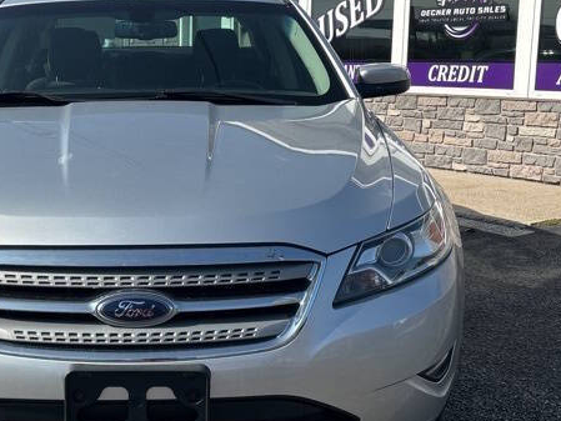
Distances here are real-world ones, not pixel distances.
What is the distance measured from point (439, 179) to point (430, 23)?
1.90m

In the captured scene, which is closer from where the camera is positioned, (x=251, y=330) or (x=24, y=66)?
(x=251, y=330)

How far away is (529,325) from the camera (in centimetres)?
450

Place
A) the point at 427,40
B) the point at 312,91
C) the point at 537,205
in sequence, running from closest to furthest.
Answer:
the point at 312,91 → the point at 537,205 → the point at 427,40

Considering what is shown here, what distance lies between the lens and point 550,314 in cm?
471

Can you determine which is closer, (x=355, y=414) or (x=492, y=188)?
(x=355, y=414)

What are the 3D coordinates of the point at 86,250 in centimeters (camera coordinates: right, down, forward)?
(-48, 10, 214)

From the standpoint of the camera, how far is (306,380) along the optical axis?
218 centimetres

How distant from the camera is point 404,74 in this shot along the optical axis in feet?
13.5

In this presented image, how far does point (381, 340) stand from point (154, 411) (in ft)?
2.02

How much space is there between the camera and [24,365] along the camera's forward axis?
2.04 m

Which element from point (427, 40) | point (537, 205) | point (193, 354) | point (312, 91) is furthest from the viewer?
point (427, 40)

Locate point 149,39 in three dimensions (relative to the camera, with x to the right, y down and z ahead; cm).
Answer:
(-58, -75, 383)

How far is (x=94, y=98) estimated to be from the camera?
3.34 meters

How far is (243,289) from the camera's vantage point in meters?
2.21

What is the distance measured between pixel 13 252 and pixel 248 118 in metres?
1.20

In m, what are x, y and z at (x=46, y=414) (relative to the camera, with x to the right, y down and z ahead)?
(-0.56, 0.49, 2.06)

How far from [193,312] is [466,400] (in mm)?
1698

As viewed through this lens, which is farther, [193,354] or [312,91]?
[312,91]

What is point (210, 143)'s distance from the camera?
108 inches

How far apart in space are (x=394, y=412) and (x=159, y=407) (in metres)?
0.65

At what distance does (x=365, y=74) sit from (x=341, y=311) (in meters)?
1.95

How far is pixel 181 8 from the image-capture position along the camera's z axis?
4.02m
